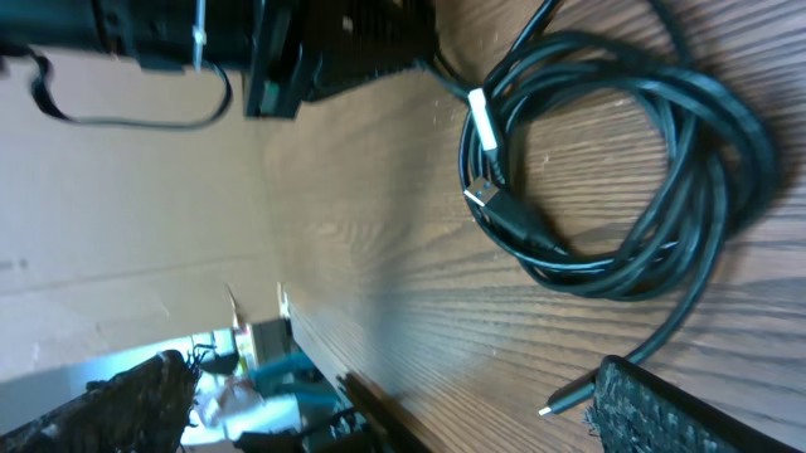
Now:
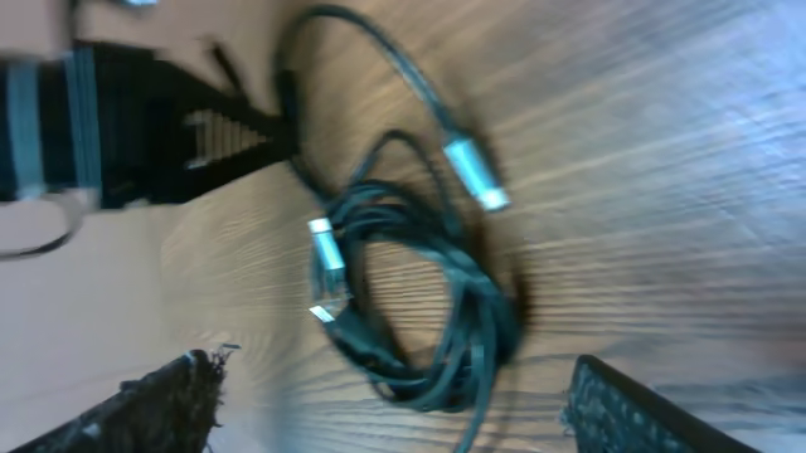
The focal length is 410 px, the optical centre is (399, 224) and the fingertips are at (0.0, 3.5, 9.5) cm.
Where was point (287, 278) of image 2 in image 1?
[407, 169]
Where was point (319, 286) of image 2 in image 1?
[465, 171]
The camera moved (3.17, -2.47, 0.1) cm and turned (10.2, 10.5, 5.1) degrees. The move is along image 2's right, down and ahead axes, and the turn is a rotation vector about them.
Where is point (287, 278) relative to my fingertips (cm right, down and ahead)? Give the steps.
In image 1: (407, 169)
Lens distortion: small
Without the rotation = (407, 169) rotated by (-10.2, -10.5, -5.1) degrees = (330, 245)
Shift in x = 330 - 287 = 43 px
Pixels from centre = 330 - 399 = -69 px
Depth = (focal length * move right - pixels from centre * move ahead) / shift = (410 * 3.17 - (-69) * 0.1) / 43 = (1299.7 - (-6.9)) / 43 = 1306.6 / 43 = 30.4 cm
Right of the camera = (x - centre x) * depth / focal length = (287 - 399) * 30.4 / 410 = -8.3 cm
Down from the camera = (y - centre y) * depth / focal length = (278 - 224) * 30.4 / 410 = 4.0 cm
Offset = (right, down, depth) - fingertips = (-8.3, 4.0, 30.4) - (0.0, 3.5, 9.5) = (-8.3, 0.5, 20.9) cm
Between the fingers? no
